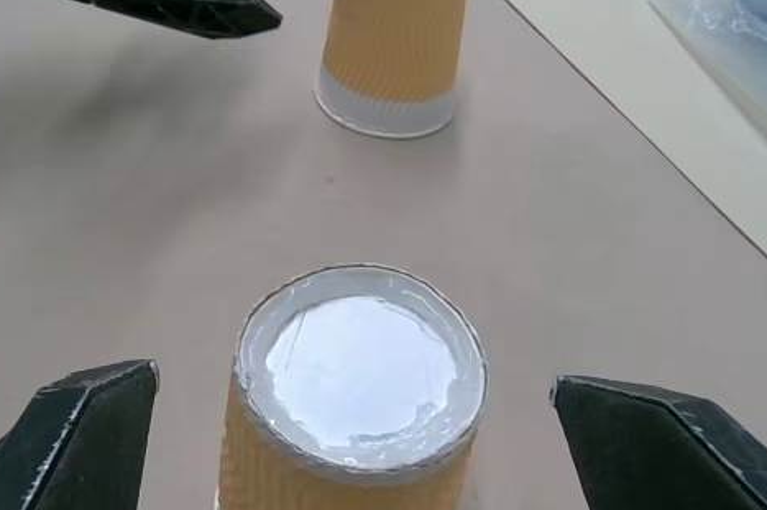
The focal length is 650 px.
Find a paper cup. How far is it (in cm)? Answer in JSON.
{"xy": [394, 31], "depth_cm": 29.1}
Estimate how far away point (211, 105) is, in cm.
34.0
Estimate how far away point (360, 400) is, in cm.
13.7
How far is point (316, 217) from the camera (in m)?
0.292
